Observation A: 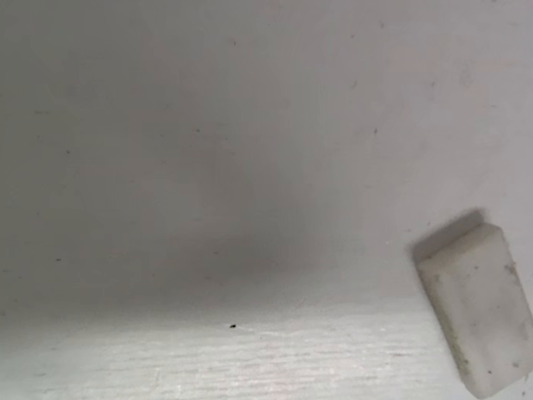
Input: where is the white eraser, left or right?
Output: right
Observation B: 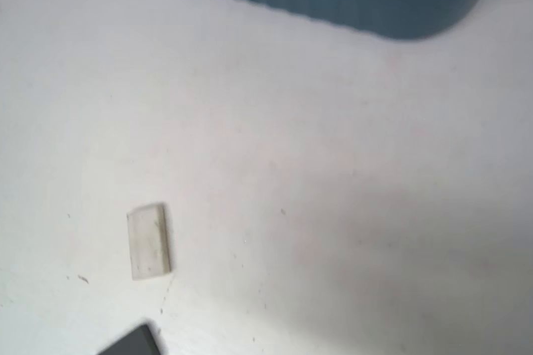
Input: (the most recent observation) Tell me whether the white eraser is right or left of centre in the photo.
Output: left
